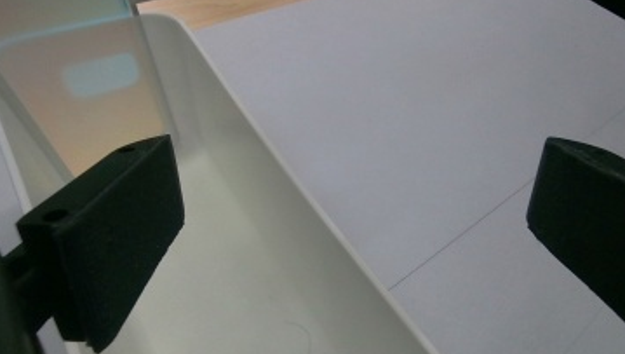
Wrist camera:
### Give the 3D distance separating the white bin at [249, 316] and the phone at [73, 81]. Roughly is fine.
166 mm

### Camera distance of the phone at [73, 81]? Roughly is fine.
220 mm

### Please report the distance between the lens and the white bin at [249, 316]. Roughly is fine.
215 mm

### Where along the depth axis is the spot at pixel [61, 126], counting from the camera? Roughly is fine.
233 mm

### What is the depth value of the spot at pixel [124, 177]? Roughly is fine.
73 mm

